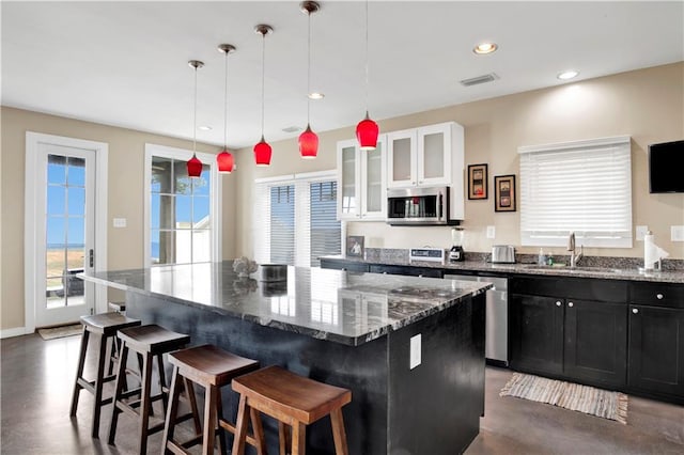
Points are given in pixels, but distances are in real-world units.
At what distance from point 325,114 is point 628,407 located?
12.7 feet

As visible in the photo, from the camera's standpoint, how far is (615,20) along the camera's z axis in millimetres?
2600

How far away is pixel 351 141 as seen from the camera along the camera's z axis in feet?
15.7

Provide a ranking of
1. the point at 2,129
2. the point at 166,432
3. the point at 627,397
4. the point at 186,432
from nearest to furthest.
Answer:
the point at 166,432
the point at 186,432
the point at 627,397
the point at 2,129

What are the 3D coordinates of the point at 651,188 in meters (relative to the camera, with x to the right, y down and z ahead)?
(2.49, -0.31, 3.25)

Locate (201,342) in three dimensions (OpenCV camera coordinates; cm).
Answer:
(-87, 71, 249)

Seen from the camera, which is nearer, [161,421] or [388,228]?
[161,421]

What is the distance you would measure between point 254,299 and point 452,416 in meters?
1.17

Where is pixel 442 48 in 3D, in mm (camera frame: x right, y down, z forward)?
(749, -1327, 2990)

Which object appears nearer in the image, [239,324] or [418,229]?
[239,324]

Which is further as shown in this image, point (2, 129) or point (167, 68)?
point (2, 129)

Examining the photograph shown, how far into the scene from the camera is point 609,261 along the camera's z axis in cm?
348

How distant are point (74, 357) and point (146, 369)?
2249 millimetres

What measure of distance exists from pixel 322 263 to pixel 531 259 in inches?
88.3

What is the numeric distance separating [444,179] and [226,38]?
2.41 m

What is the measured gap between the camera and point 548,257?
3.72 m

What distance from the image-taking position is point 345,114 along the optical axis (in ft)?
15.5

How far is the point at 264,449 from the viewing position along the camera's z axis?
173cm

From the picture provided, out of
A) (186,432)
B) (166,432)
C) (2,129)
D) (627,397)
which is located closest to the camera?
(166,432)

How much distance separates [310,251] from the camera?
5.67 m

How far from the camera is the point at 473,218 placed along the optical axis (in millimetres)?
4215

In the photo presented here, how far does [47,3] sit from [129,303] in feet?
6.88

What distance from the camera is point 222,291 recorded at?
2180 millimetres
